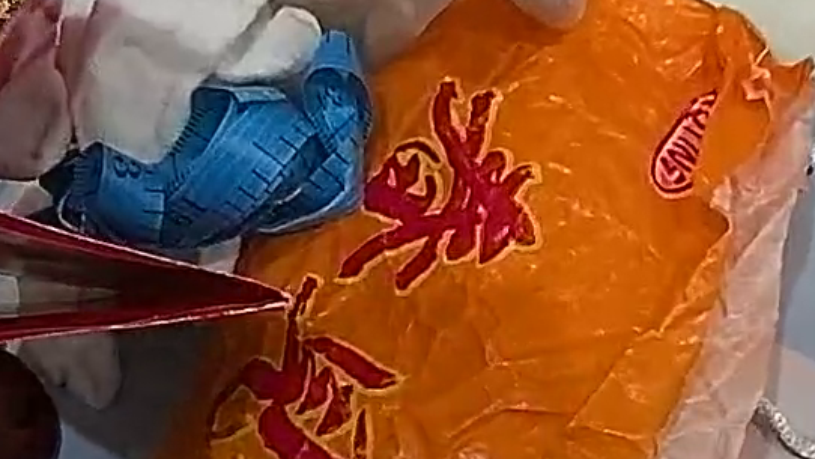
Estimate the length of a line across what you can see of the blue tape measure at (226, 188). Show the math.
Physical size ≈ 2.3 cm
Edge pixels: (189, 104), (250, 240)
Size in pixels = sqrt((250 - 189)^2 + (240 - 104)^2) = 149 px
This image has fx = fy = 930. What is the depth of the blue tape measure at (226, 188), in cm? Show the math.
Distance from the camera = focal length * physical size / size in pixels = 930 * 2.3 / 149 = 14.4 cm
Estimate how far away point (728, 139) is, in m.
0.133
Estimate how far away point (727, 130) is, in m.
0.134
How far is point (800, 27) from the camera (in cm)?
18.6
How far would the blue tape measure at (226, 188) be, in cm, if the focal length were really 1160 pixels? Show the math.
Distance from the camera = focal length * physical size / size in pixels = 1160 * 2.3 / 149 = 17.9 cm
